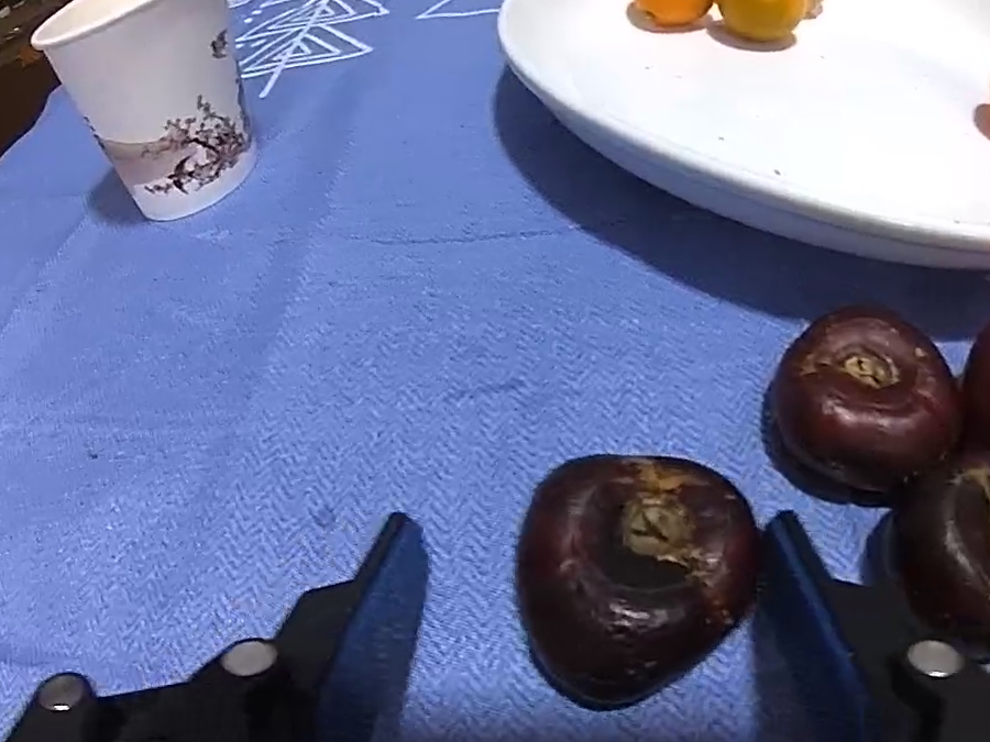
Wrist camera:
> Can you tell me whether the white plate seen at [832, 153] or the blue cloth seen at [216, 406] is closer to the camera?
The blue cloth is the nearer one.
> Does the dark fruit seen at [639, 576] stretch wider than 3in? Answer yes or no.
no
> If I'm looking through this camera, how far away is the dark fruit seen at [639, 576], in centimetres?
Roughly 10.1cm.
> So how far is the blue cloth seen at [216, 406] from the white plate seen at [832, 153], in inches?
They're about 7.7in apart.
